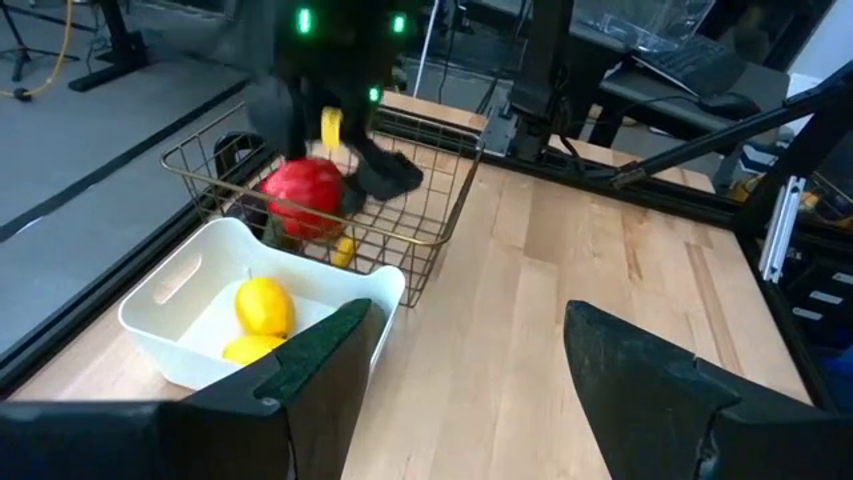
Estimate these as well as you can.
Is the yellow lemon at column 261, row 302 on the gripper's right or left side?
Looks like left.
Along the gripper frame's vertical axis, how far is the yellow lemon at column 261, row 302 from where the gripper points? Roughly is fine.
The gripper should go 12 cm down.
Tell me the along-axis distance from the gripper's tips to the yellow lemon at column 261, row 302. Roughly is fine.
Around 24 cm forward.
